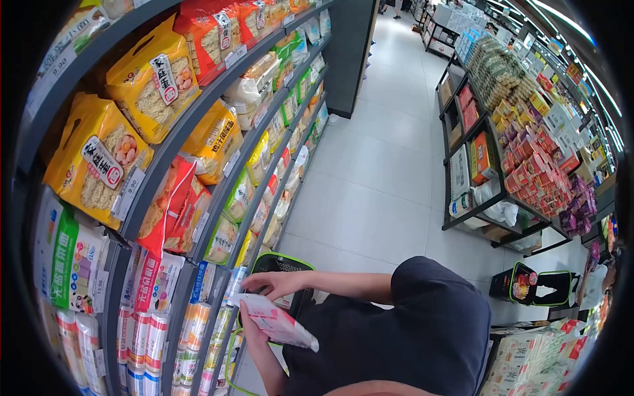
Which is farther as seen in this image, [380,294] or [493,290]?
[493,290]

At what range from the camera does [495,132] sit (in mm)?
1135

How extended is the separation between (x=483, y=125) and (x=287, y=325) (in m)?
1.98

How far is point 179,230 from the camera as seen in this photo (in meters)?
0.43

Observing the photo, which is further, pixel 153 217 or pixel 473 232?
pixel 473 232

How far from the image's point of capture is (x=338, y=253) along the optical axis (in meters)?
1.67

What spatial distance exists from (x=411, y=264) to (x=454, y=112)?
2579 mm

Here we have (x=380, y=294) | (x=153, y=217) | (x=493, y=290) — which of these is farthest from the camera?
(x=493, y=290)

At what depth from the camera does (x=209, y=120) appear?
0.52m

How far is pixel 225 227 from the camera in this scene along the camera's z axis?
732 millimetres

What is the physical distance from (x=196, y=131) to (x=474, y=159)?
1938mm

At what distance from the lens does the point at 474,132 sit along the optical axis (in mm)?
1433

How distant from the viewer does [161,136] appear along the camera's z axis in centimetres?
29.6

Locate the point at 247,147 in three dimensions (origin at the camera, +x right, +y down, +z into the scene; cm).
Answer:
(-26.8, -17.6, 67.8)

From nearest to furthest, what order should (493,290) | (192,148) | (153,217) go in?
(153,217) < (192,148) < (493,290)

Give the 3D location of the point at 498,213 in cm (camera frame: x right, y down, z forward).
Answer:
(133.6, 13.3, 109.2)

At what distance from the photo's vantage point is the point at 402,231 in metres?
1.86

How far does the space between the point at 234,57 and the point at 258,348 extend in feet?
2.54

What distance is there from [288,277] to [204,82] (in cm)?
50.8

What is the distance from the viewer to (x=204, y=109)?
0.38 meters

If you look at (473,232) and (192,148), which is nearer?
(192,148)

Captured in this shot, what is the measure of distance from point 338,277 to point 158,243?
16.68 inches

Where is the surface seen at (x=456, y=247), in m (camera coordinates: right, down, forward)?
(1.346, 0.511, 1.664)
